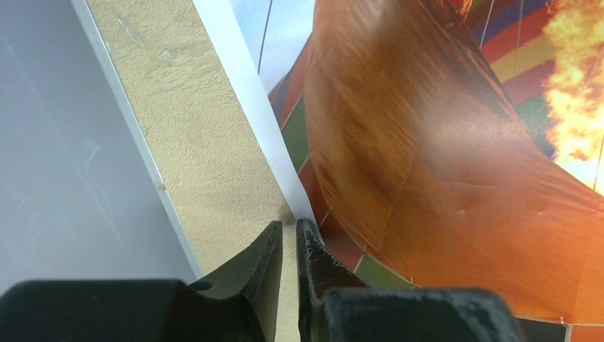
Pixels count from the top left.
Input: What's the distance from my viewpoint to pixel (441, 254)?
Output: Around 132 millimetres.
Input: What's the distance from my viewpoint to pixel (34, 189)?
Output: Around 157 millimetres.
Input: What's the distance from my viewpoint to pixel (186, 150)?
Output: Around 146 millimetres.
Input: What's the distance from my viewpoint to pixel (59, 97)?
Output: Around 162 millimetres.
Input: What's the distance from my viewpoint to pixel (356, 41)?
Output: Around 99 millimetres.
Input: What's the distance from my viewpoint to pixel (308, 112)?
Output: Around 117 millimetres.
